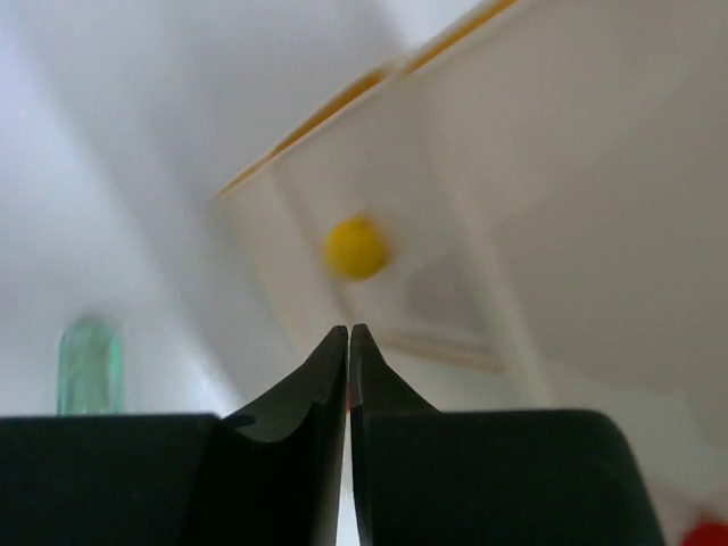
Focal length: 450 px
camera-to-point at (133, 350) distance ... 20.8 centimetres
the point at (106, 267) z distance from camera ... 20.3 centimetres
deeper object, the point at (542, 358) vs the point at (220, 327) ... the point at (220, 327)
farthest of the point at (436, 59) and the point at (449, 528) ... the point at (436, 59)
